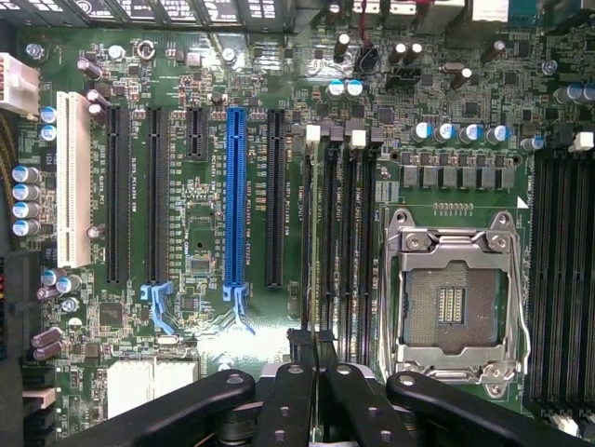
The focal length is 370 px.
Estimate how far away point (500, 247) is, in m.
0.193
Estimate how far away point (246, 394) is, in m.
0.093
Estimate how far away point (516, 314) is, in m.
0.198
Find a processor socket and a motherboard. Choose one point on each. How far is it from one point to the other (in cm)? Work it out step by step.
Processor socket: at (453, 326), depth ≈ 19.7 cm
Motherboard: at (238, 193), depth ≈ 18.8 cm
Difference across the image ≈ 13.5 cm
Depth difference = 19.7 − 18.8 = 0.9 cm
Total distance = √(difference across the image² + depth difference²) = √(13.5² + 0.9²) = 13.5 cm
